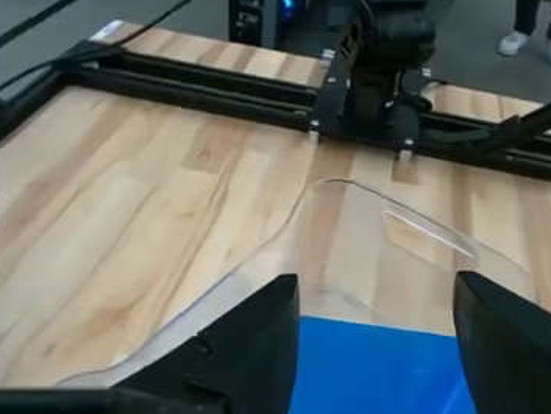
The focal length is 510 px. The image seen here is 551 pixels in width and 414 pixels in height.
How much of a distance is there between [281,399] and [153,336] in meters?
0.321

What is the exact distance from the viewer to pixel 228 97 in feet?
2.058

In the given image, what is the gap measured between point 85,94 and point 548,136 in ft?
1.860

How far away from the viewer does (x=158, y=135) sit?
0.583 m

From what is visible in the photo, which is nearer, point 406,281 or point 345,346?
point 345,346

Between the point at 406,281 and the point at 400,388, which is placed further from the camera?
the point at 406,281

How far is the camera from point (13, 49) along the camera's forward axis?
2.397 metres

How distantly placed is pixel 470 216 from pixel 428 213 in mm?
45

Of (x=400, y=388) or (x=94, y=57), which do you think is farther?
(x=94, y=57)

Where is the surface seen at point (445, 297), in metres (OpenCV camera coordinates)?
(0.148, 0.079, 0.423)

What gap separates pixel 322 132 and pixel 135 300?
28.0cm

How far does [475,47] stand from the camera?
2.493 metres

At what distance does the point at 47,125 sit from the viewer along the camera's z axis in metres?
0.582

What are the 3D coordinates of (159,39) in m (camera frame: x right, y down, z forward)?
(-0.163, -0.240, 0.750)

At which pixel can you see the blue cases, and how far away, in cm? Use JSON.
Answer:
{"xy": [378, 394], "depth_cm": 26.4}

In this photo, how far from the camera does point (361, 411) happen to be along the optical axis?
25.9 cm

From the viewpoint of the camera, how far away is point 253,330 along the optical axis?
0.078m

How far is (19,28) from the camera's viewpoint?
255.2 cm
